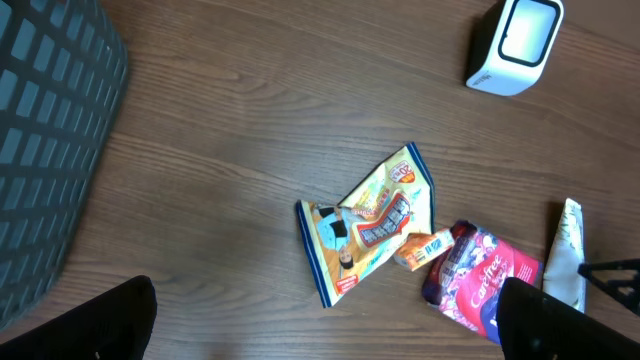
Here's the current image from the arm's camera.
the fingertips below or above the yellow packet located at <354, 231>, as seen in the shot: below
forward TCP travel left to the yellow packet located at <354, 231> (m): 0.277
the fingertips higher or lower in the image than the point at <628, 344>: higher
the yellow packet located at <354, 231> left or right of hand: right
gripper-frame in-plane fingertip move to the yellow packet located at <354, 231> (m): right 0.042, down 0.171
